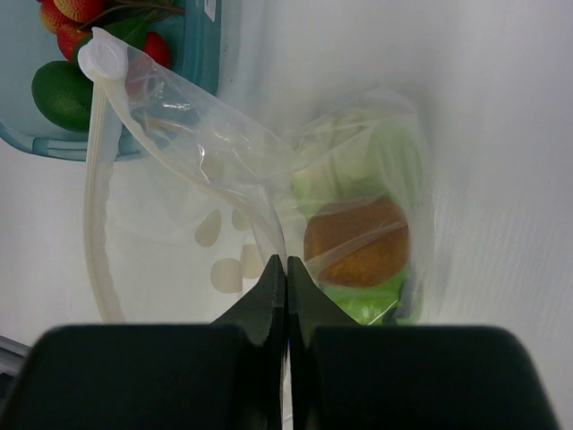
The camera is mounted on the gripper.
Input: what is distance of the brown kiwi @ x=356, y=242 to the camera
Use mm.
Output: 277 mm
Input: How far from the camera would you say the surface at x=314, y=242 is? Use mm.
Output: 285 mm
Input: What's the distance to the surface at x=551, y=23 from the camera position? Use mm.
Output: 259 mm
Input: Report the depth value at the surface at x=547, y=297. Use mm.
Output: 278 mm
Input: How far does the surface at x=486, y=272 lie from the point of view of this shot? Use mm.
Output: 289 mm
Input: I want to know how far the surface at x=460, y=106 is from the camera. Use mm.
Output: 283 mm
